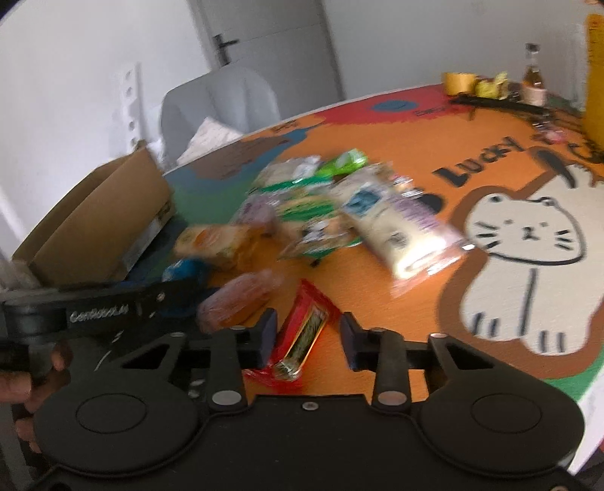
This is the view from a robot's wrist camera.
**Question:** What's the as-the-crow-flies distance from the spot at column 300, row 76 to the spot at column 429, row 160? (in centimetres)
**Answer:** ~187.3 cm

**Question:** In this image, which is closer: the spot at column 444, row 378 or the spot at column 112, row 99?
**Answer:** The spot at column 444, row 378

**Question:** Looking at this photo, would you say the spot at column 435, row 90 is nearer to the camera than the spot at column 450, row 358?
**Answer:** No

**Question:** Please report the distance between the lens and the spot at column 300, row 76. (in centimetres)
**Answer:** ~177.0 cm

**Question:** For this image, determine the depth of the spot at column 429, row 160. (in centimetres)
**Answer:** ~30.4 cm

